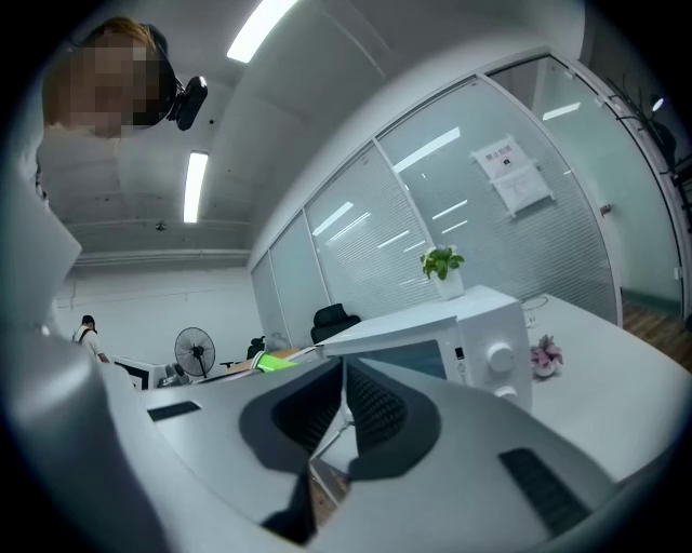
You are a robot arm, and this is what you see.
> how far away is the microwave at pixel (476,325) from the camera in this shot
Answer in a sentence.
The camera is 0.19 metres from the microwave at pixel (476,325).
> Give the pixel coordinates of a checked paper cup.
I don't see the checked paper cup anywhere in the frame.
